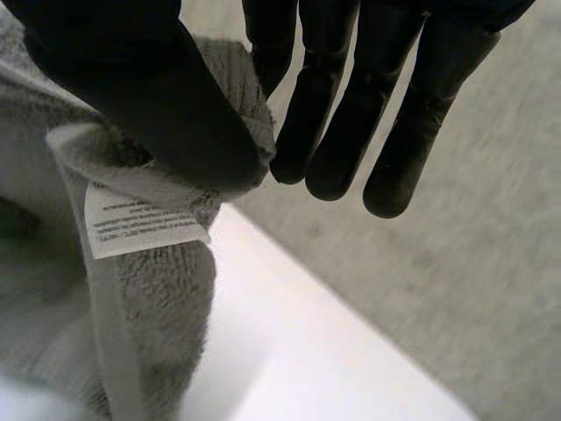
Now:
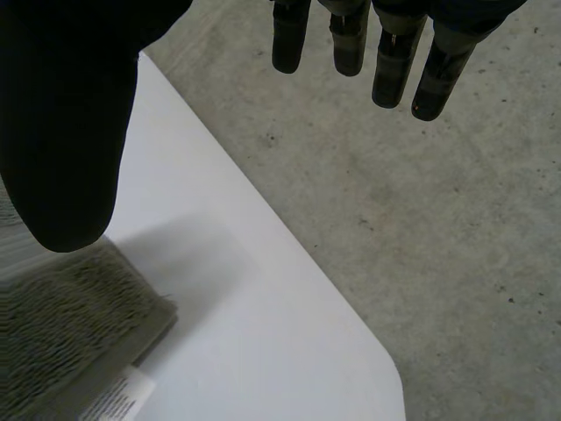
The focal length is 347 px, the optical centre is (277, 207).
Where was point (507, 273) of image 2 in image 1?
[559, 313]
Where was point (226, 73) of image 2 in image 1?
[268, 181]
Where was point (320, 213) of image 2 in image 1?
[371, 285]
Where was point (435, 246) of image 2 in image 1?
[483, 299]
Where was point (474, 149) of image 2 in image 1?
[496, 209]
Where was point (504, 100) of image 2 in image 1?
[510, 164]
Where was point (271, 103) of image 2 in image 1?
[310, 199]
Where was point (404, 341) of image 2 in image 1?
[478, 394]
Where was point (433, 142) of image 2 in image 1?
[458, 208]
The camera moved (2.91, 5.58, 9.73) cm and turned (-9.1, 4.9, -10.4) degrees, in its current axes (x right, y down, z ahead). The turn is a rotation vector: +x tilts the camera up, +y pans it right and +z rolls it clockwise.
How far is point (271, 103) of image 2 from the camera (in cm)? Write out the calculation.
In image 1: (310, 199)
Lens distortion: small
Corrected for the turn = (310, 199) rotated by (9.1, -4.9, 10.4) degrees = (287, 147)
Disparity in y = 147 − 103 = 44 px
Pixels from centre = 147 − 207 = -60 px
Depth = (focal length × move down − pixels from centre × move ahead) / disparity = (347 × 5.58 − (-60) × 9.73) / 44 = (1936.26 − (-583.8)) / 44 = 2520.06 / 44 = 57.3 cm
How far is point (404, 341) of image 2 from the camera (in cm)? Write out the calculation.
In image 1: (478, 394)
Lens distortion: small
Corrected for the turn = (478, 394) rotated by (9.1, -4.9, 10.4) degrees = (400, 349)
Disparity in y = 349 − 341 = 8 px, too small to triangulate
Depth by eye ≈ 58.3 cm
